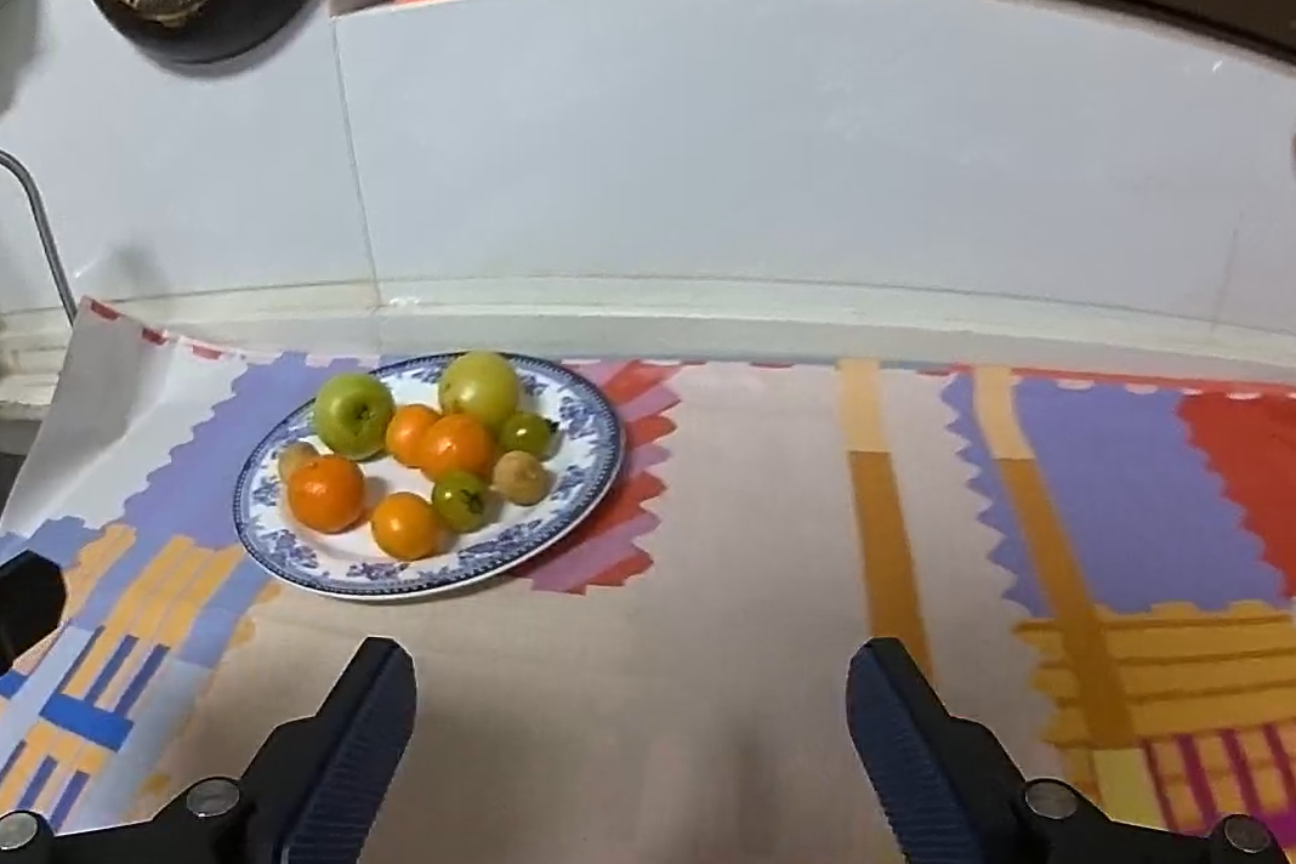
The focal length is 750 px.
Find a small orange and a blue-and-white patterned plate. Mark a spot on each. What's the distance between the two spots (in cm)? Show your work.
Small orange: pixel (327, 492), depth ≈ 34.8 cm
Blue-and-white patterned plate: pixel (347, 563), depth ≈ 33.2 cm
Offset across the image ≈ 3.7 cm
Depth offset = 34.8 − 33.2 = 1.6 cm
Total distance = √(offset across the image² + depth offset²) = √(3.7² + 1.6²) = 4.0 cm
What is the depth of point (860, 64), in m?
0.362
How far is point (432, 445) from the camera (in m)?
0.369
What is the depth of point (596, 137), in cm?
41.3
